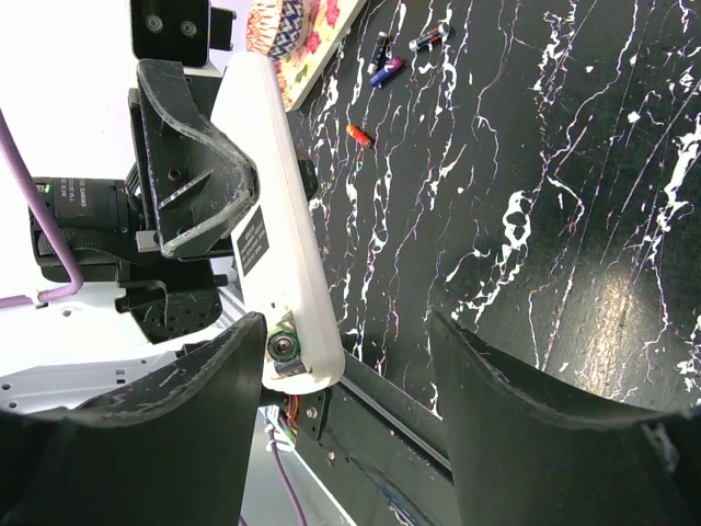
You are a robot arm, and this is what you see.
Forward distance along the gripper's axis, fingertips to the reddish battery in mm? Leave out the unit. 346
